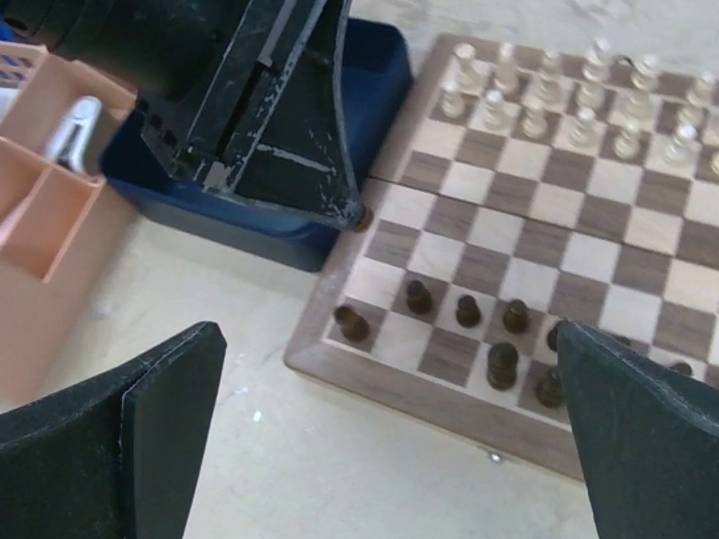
In this image, the depth of point (156, 101) is roughly 21.7 centimeters.
In this image, the depth of point (361, 350) is roughly 35.4 centimeters.
In this image, the depth of point (656, 437) is roughly 9.1 centimeters.
In this image, the depth of point (183, 480) is roughly 12.3 centimeters.
In this image, the depth of point (640, 433) is roughly 9.7 centimeters.
In this image, the depth of point (204, 417) is roughly 13.8 centimeters.
The distance between the lens and point (104, 249) is 45.2 centimeters.
